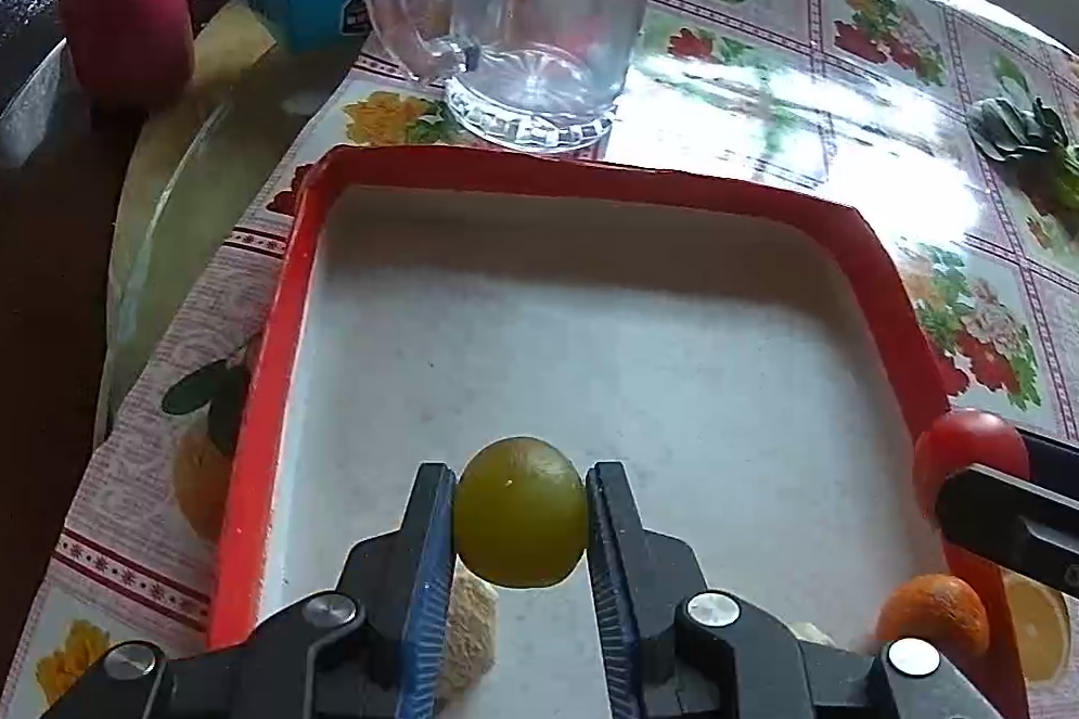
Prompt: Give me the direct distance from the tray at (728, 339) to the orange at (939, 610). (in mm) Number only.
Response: 116

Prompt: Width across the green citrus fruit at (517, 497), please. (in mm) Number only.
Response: 23

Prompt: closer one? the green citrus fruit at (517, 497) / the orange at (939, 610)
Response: green citrus fruit

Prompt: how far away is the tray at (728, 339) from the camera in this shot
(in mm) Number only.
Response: 224

